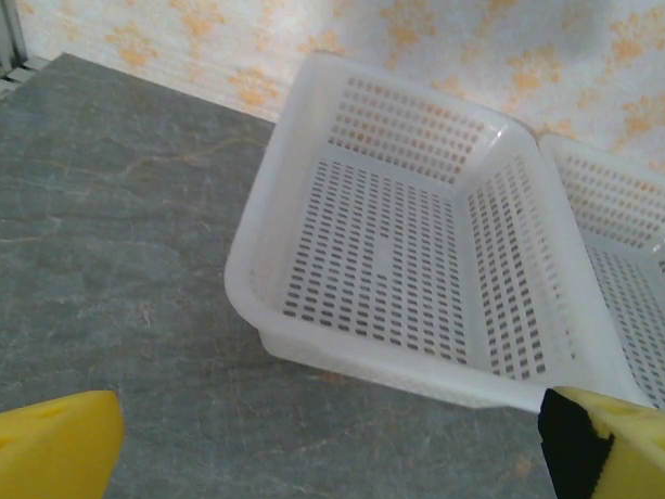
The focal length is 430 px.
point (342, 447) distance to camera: 30.5 cm
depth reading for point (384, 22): 43.9 cm
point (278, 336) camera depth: 23.4 cm
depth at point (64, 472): 7.5 cm
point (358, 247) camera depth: 42.5 cm
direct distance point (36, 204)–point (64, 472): 35.5 cm
